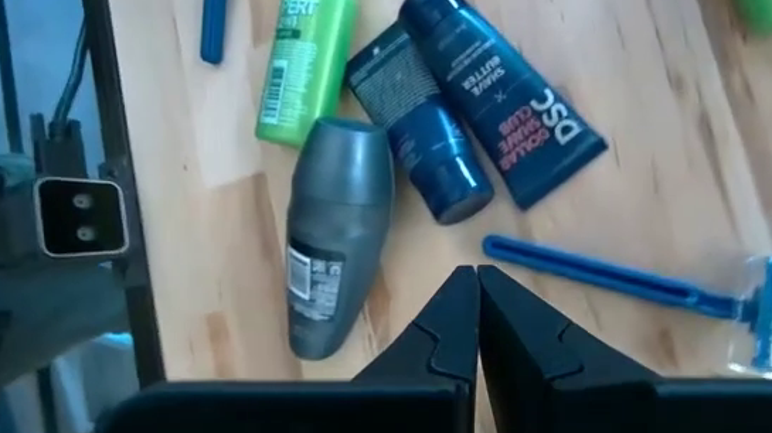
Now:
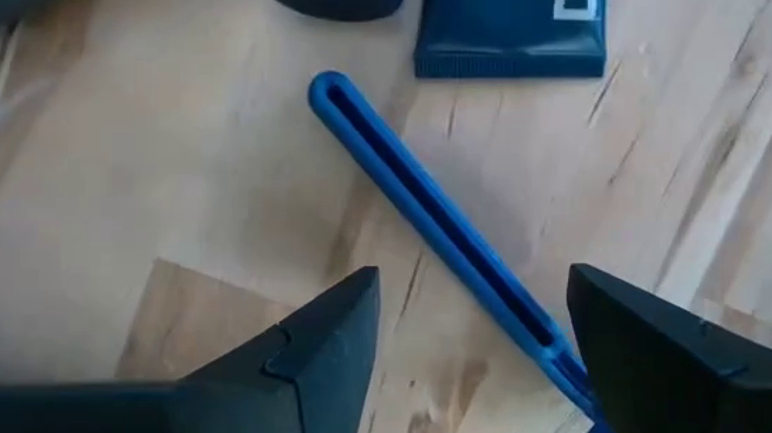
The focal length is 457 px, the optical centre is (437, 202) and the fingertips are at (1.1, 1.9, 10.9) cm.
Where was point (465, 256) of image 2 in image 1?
[607, 277]
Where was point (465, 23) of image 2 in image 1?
[527, 175]
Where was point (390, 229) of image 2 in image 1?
[562, 289]
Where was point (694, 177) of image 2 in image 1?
[702, 153]
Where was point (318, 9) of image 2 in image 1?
[466, 216]
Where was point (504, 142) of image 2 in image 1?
[585, 210]
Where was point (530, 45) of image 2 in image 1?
[563, 161]
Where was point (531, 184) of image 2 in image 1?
[614, 219]
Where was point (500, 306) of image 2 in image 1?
[648, 292]
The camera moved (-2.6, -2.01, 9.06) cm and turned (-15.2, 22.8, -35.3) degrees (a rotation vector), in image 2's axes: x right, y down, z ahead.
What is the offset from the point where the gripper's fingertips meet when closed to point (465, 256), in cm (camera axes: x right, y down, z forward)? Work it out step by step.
Same point in image 1: (607, 277)
Lens distortion: small
With the camera's turn undone = (607, 277) rotated by (15.2, -22.8, 35.3) degrees = (393, 186)
Disparity in x = 393 - 465 = -72 px
Pixels from centre = 393 - 437 = -44 px
Depth = (focal length * move right - pixels from centre * move ahead) / disparity = (457 * (-2.6) - (-44) * 9.06) / (-72) = (-1188.2 - (-398.64)) / (-72) = -789.56 / (-72) = 11.0 cm
Right of the camera = (x - centre x) * depth / focal length = (465 - 437) * 11.0 / 457 = 0.7 cm
Down from the camera = (y - centre y) * depth / focal length = (256 - 202) * 11.0 / 457 = 1.3 cm
From the fingertips = (right, down, depth) - fingertips = (0.7, 1.3, 11.0) - (1.1, 1.9, 10.9) = (-0.4, -0.6, 0.1) cm
Would closing now pinch that exact spot? yes
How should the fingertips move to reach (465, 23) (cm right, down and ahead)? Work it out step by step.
Same point in image 1: (527, 175)
Lens distortion: small
With the camera's turn undone = (527, 175) rotated by (15.2, -22.8, 35.3) degrees = (390, 59)
Disparity in x = 390 - 465 = -75 px
Pixels from centre = 390 - 437 = -47 px
Depth = (focal length * move right - pixels from centre * move ahead) / disparity = (457 * (-2.6) - (-47) * 9.06) / (-75) = (-1188.2 - (-425.82)) / (-75) = -762.38 / (-75) = 10.2 cm
Right of the camera = (x - centre x) * depth / focal length = (465 - 437) * 10.2 / 457 = 0.6 cm
Down from the camera = (y - centre y) * depth / focal length = (23 - 202) * 10.2 / 457 = -4.0 cm
From the fingertips = (right, down, depth) - fingertips = (0.6, -4.0, 10.2) - (1.1, 1.9, 10.9) = (-0.5, -5.9, -0.7) cm
Would closing now pinch that exact spot? no
